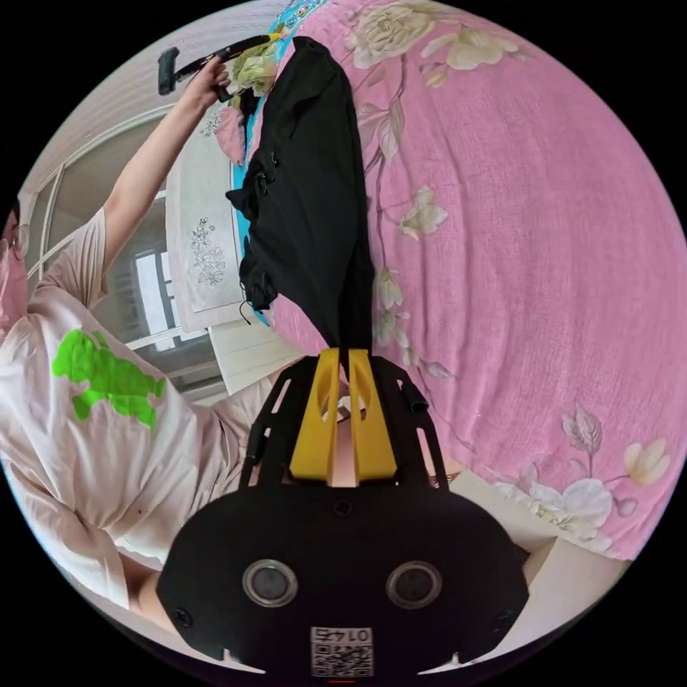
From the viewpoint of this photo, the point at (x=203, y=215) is 0.881 metres away.
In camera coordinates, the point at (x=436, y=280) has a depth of 0.114 metres.
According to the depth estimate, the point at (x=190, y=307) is 1.038 metres from the camera.
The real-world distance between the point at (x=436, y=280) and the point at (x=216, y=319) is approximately 1.341 metres.
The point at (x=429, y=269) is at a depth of 0.117 metres.
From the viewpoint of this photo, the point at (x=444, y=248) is 0.102 metres away.
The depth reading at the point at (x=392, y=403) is 0.081 metres.
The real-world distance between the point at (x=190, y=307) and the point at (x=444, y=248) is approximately 1.390 metres.
